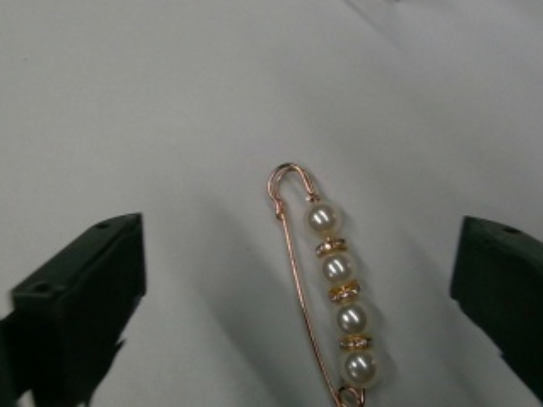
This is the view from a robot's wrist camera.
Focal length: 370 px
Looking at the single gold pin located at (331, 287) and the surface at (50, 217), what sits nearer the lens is the single gold pin located at (331, 287).
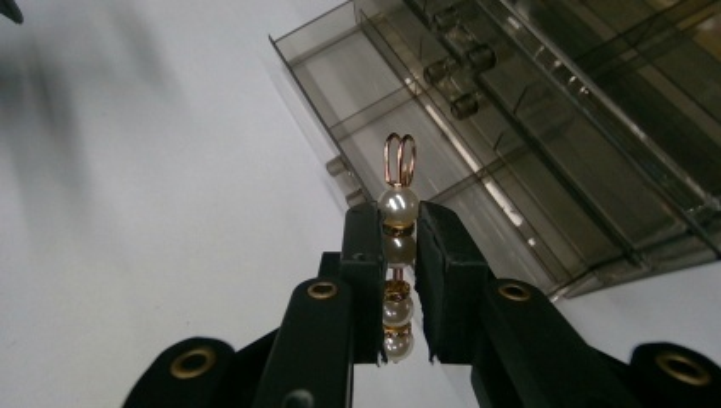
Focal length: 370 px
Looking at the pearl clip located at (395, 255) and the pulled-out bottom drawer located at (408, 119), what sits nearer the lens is the pearl clip.
